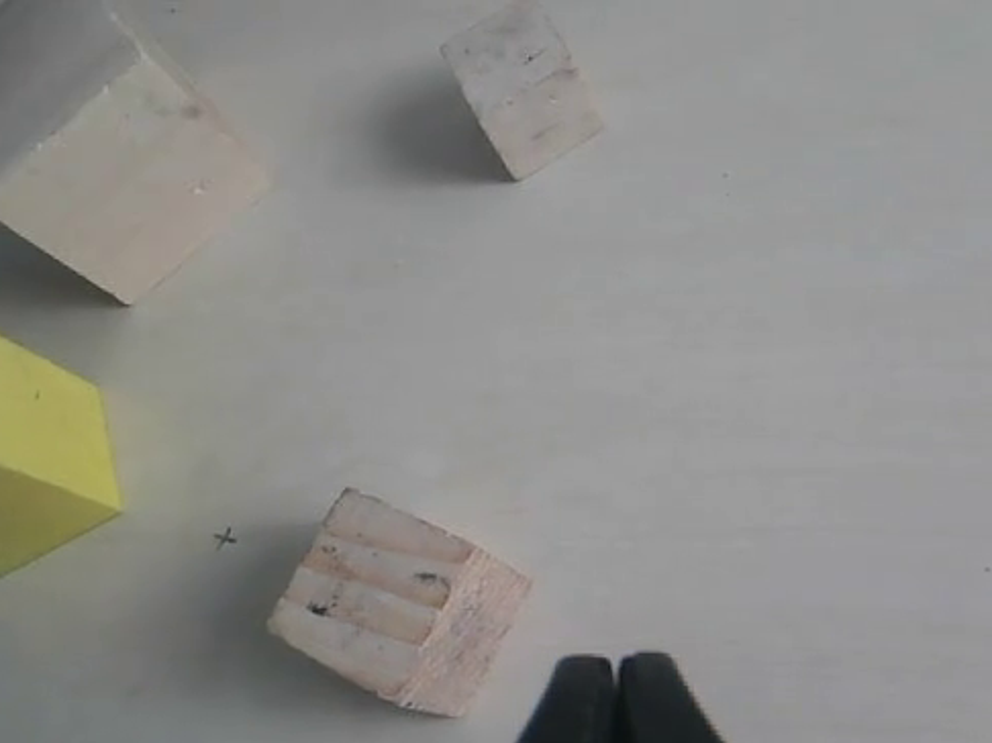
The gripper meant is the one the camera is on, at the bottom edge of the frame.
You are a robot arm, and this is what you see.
| the large cube at pixel [86, 143] lateral side vs the fingertips | left |
| tool tip to the yellow cube at pixel [31, 454] | 12.3in |
| lens-to-smallest pale cube at pixel [394, 603] distance | 11.5in |
| the smallest pale cube at pixel [394, 603] sideways distance from gripper | left by 2.4in |
| Up or down in image to aim the fingers at the large cube at pixel [86, 143] | up |
